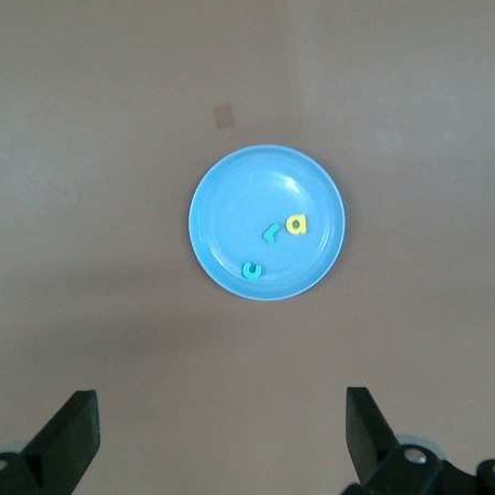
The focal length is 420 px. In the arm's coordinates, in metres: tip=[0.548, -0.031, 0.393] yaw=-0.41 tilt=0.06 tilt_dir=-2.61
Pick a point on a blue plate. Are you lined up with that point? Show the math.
Blue plate: pixel (261, 257)
Going straight down, the gripper lands at: (254, 246)
Offset right in the image ≈ 0.010 m
Offset up in the image ≈ -0.014 m
Image right, in the arm's axes = (cos(yaw), sin(yaw)) = (cos(-0.41), sin(-0.41)) = (0.917, -0.399)
Image up, in the arm's axes = (-sin(yaw), cos(yaw)) = (0.399, 0.917)
Move = offset right × image right + offset up × image up = 0.010 × (0.917, -0.399) + (-0.014) × (0.399, 0.917) = (0.004, -0.017) m
Target = tip + move = (0.548, -0.031) + (0.004, -0.017) = (0.552, -0.048) m
Length of the move = √(0.004² + (-0.017)²) = 0.017 m
Lined up (within 0.02 m)? 0.017 < 0.02, so yes
